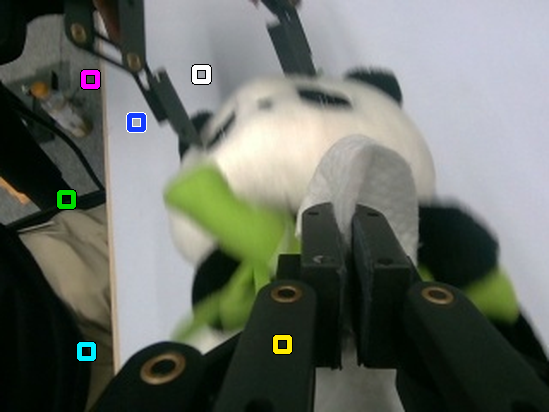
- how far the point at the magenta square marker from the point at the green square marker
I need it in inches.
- Approximately 36.5 in
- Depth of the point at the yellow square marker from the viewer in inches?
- Approximately 2.2 in
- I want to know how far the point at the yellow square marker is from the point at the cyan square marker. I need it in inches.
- Approximately 14.3 in
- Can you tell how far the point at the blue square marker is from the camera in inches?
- Approximately 12.6 in
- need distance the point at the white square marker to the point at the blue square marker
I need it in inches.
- Approximately 2.7 in
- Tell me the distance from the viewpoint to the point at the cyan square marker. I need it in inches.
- Approximately 14.0 in
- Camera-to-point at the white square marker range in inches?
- Approximately 13.0 in
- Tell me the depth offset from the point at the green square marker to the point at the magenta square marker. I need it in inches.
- Approximately 29.8 in
